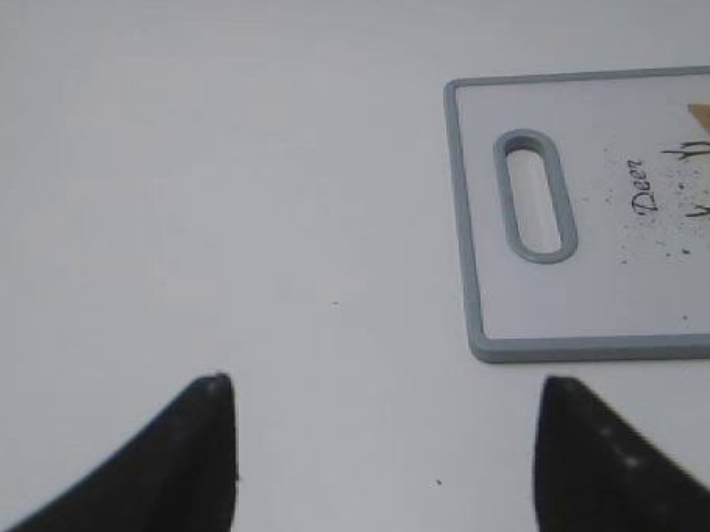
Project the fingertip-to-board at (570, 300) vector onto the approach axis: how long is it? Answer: ~27.7cm
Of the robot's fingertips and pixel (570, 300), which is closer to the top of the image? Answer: pixel (570, 300)
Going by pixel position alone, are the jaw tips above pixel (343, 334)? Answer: no
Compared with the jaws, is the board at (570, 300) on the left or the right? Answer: right
